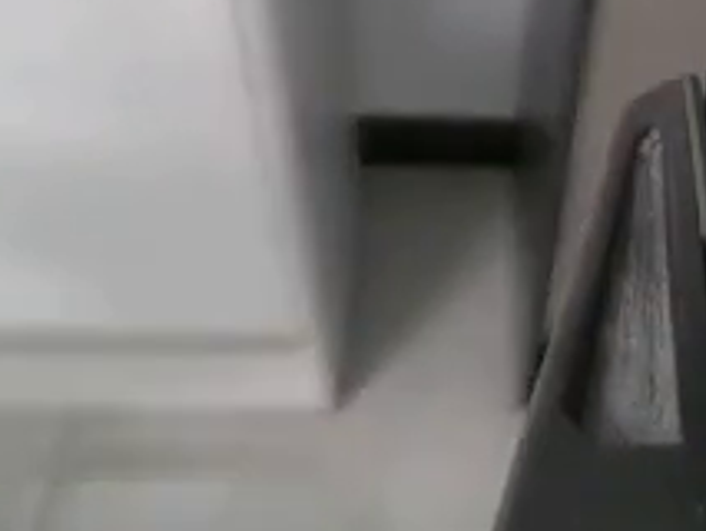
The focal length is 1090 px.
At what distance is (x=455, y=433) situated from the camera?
1.008m

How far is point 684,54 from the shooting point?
0.678 m

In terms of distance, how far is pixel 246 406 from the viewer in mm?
1037

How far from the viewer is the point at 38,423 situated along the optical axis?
1.048 m
